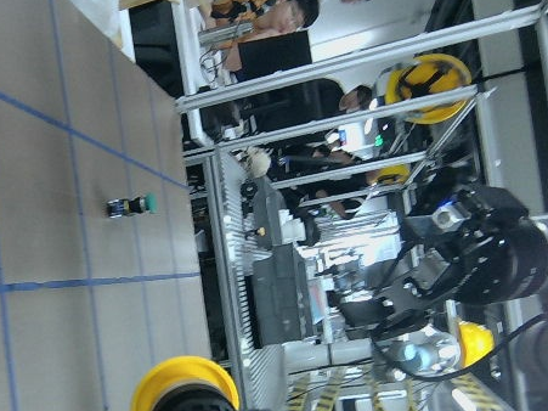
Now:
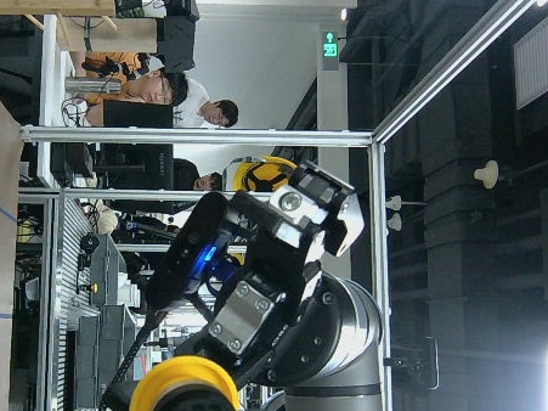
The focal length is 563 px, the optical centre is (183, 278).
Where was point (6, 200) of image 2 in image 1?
[176, 172]
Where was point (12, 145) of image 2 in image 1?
[172, 121]
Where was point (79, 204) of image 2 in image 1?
[232, 154]
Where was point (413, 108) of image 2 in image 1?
out of view
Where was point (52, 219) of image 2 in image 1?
[213, 175]
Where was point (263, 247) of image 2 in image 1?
moved
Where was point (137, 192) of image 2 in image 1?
[286, 130]
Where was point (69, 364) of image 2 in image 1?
[251, 306]
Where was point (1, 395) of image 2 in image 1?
[204, 344]
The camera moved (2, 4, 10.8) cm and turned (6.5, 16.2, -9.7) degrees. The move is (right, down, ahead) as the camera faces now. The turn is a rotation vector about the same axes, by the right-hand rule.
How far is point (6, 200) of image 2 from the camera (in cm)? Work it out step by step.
Match in image 1: (176, 172)
Lens distortion: small
Corrected for the turn = (176, 172) rotated by (-6.5, -16.2, 9.7) degrees = (27, 221)
Shift in x = 27 − 6 = 21 px
Pixels from centre = 27 − 183 = -156 px
Depth = (focal length × move right − pixels from centre × move ahead) / shift = (563 × 2 − (-156) × 10.8) / 21 = (1126 − (-1684.8)) / 21 = 2810.8 / 21 = 133.8 cm
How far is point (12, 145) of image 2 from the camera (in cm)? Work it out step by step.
Match in image 1: (172, 121)
Lens distortion: small
Corrected for the turn = (172, 121) rotated by (-6.5, -16.2, 9.7) degrees = (33, 170)
Shift in y = 170 − 145 = 25 px
Pixels from centre = 170 − 278 = -108 px
Depth = (focal length × move down − pixels from centre × move ahead) / shift = (563 × 4 − (-108) × 10.8) / 25 = (2252 − (-1166.4)) / 25 = 3418.4 / 25 = 136.7 cm
